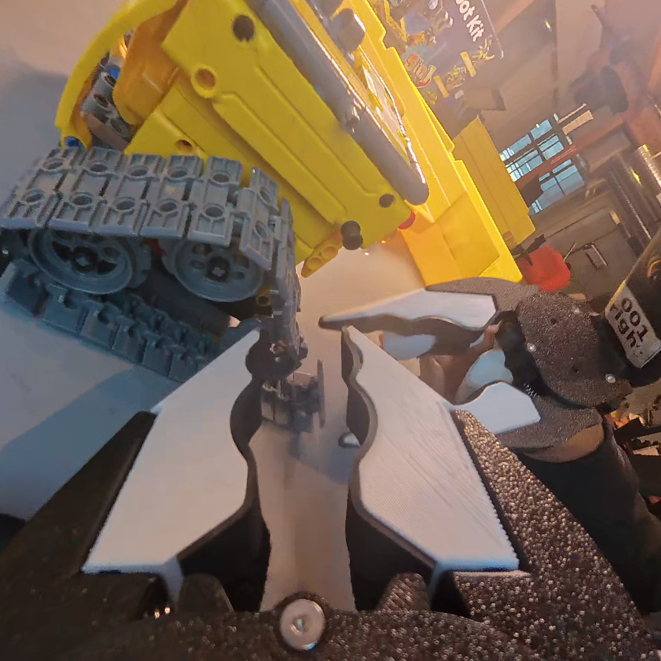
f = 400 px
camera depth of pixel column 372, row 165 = 13.2 centimeters
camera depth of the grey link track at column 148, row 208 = 11.0 centimeters
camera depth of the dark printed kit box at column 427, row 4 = 62.3 centimeters
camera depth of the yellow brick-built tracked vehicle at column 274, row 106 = 11.7 centimeters
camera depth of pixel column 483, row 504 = 7.1 centimeters
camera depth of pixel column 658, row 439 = 467.1 centimeters
